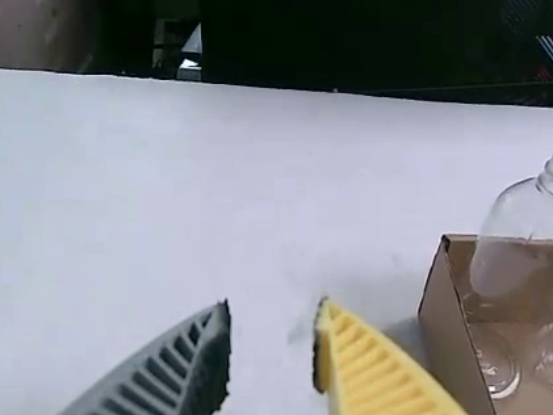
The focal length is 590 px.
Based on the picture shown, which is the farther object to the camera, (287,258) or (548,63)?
(548,63)

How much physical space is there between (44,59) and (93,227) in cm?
92.8

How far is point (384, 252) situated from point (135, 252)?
5.30 inches

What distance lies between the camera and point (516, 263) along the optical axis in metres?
0.23

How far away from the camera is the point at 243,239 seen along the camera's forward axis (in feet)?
1.08

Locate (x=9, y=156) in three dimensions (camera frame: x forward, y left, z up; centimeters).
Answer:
(37.0, 16.6, 3.2)

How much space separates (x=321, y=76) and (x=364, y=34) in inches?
2.72

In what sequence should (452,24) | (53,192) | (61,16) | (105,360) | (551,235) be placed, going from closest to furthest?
(551,235) < (105,360) < (53,192) < (452,24) < (61,16)

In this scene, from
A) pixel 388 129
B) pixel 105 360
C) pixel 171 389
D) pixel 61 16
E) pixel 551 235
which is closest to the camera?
pixel 171 389

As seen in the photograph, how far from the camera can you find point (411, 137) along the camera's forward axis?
41.9cm

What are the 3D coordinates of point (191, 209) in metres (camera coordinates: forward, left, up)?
(0.345, 0.050, -0.001)

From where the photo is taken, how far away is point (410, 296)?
30.4 cm

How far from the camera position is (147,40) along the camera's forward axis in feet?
5.69

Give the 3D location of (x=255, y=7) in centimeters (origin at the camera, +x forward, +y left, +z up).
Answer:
(58.7, 2.1, 19.9)

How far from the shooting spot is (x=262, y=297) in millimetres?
297

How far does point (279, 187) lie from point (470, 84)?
0.36 m

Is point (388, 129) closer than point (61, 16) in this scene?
Yes

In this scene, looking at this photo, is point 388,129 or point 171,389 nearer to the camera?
point 171,389

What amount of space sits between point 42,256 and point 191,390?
0.23m

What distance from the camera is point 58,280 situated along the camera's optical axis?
11.68 inches

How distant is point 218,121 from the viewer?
420mm

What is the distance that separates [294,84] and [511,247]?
458 mm

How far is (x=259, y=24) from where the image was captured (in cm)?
60.0
